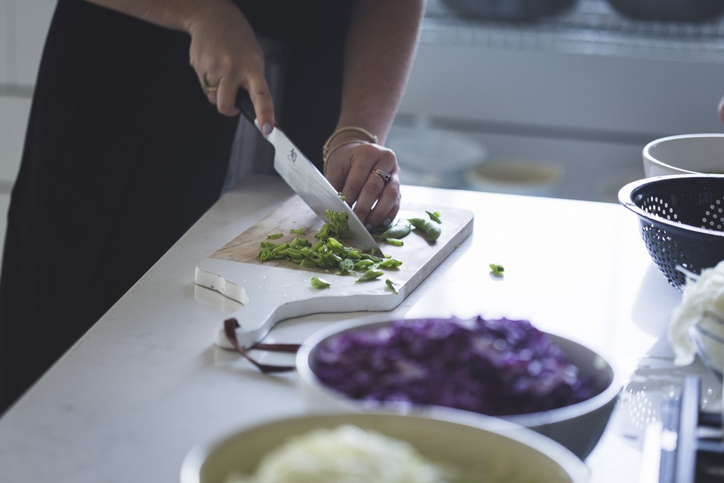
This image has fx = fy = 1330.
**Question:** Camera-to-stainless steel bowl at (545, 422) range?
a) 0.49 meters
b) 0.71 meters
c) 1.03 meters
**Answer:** c

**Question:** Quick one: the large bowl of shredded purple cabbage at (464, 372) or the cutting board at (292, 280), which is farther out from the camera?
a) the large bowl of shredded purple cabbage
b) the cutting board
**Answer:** b

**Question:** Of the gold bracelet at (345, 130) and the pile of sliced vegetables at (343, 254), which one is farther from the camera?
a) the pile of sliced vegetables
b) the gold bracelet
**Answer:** b

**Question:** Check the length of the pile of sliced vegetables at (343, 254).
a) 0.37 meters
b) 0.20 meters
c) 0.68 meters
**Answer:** b

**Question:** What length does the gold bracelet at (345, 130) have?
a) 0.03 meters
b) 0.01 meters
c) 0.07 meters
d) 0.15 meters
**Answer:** c

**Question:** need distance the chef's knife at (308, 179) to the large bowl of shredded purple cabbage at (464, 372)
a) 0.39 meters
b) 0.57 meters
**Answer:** b

